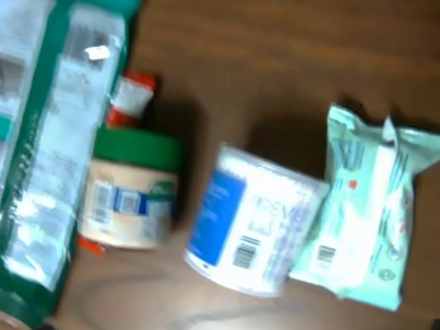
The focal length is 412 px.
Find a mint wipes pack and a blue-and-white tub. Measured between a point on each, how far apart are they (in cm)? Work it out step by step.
Mint wipes pack: pixel (366, 210), depth ≈ 27.6 cm
Blue-and-white tub: pixel (245, 235), depth ≈ 25.2 cm
Difference in the image plane ≈ 8.3 cm
Depth difference = 27.6 − 25.2 = 2.4 cm
Distance = √(difference in the image plane² + depth difference²) = √(8.3² + 2.4²) = 8.6 cm
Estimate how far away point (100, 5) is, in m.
0.336
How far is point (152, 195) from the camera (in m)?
0.289
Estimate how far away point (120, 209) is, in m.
0.282
